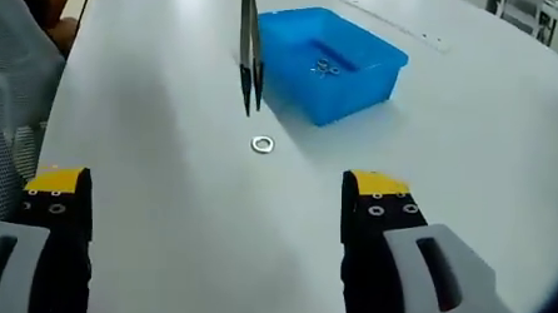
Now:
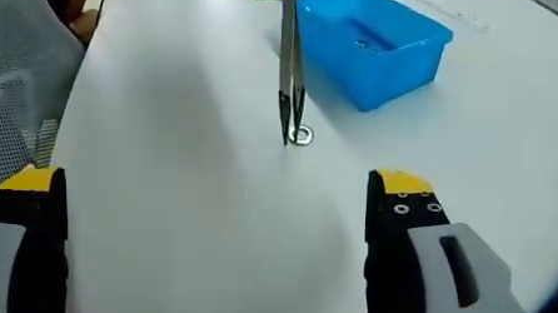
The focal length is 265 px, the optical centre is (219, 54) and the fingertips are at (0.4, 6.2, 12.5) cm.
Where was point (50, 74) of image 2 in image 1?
[31, 82]
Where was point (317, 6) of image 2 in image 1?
[283, 28]
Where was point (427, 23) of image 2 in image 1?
[384, 47]
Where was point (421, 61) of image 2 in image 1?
[376, 82]
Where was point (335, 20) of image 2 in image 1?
[299, 41]
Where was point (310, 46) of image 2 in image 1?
[273, 65]
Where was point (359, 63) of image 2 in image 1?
[319, 81]
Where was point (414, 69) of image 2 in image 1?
[370, 89]
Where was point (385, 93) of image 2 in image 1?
[342, 109]
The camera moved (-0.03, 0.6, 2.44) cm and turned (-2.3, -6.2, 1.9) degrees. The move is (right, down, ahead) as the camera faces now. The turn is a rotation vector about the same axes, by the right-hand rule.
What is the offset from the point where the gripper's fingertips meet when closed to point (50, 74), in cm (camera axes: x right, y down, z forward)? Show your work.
Match in image 1: (31, 82)
Lens distortion: too large to triangulate
Depth ~ 28.1 cm
Right of the camera ~ -21.0 cm
Down from the camera ~ 2.5 cm
From the fingertips = (right, down, depth) - fingertips = (-21.0, 2.5, 28.1) - (0.4, 6.2, 12.5) = (-21.4, -3.7, 15.6) cm
If I closed now, would that point be between the fingertips? no
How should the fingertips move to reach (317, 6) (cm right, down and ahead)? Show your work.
Match in image 1: (283, 28)
Lens distortion: small
Without the rotation = (283, 28) rotated by (2.3, 6.2, -1.9) degrees = (314, 13)
Parallax in y = 13 - 6 = 7 px, too small to triangulate
Depth ~ 30.9 cm
Right of the camera ~ 12.1 cm
Down from the camera ~ -5.9 cm
From the fingertips = (right, down, depth) - fingertips = (12.1, -5.9, 30.9) - (0.4, 6.2, 12.5) = (11.7, -12.1, 18.4) cm
If I closed now, would that point be between the fingertips? no
